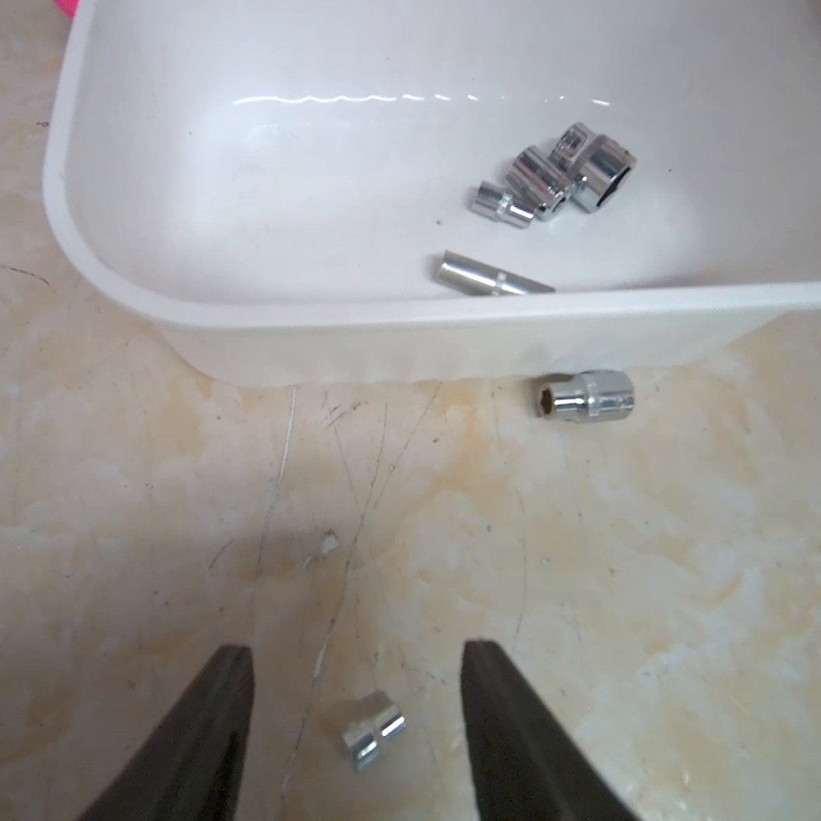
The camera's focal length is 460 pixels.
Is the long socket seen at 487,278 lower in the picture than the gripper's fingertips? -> No.
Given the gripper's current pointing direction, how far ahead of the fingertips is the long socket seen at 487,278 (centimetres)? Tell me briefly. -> 12.9 cm along the approach axis.
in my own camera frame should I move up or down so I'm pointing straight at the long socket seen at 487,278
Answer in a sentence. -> The answer is up.
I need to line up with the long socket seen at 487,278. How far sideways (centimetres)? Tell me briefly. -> From here, 5.5 cm right.
